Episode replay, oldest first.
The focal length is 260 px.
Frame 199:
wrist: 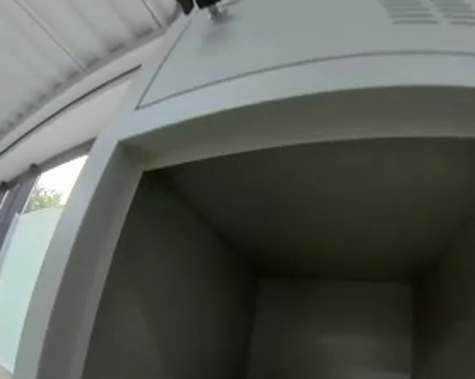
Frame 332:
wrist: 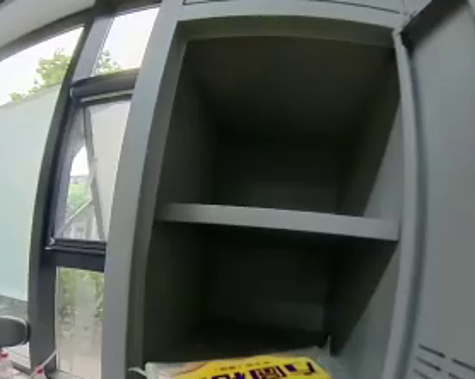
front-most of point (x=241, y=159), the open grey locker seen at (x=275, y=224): The open grey locker seen at (x=275, y=224)
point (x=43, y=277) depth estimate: 1.00 metres
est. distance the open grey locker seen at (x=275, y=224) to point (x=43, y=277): 1.26 metres
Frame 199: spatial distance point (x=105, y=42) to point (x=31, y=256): 1.47 metres
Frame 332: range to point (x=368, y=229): 0.26 metres
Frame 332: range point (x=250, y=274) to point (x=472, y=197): 0.50 metres
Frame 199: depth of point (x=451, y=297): 0.22 metres
